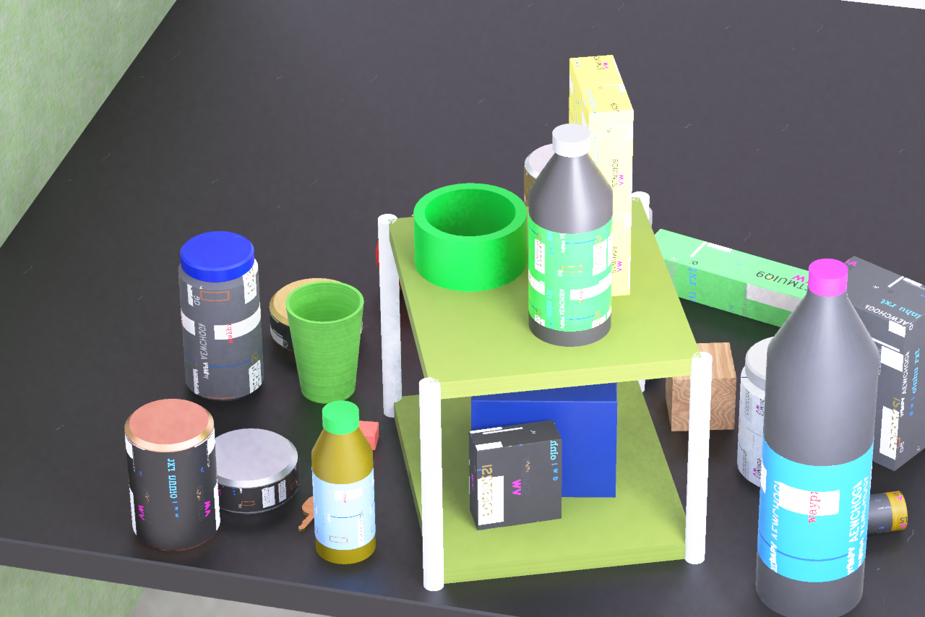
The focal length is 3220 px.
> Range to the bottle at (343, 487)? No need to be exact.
Approximately 2.6 m.
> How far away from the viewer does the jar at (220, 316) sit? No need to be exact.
It's about 2.8 m away.
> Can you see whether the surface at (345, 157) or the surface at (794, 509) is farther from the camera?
The surface at (345, 157), by depth.
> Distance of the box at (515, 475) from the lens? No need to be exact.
Estimated at 2.7 m.
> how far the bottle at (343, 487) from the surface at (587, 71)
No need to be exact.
Straight line: 0.4 m.
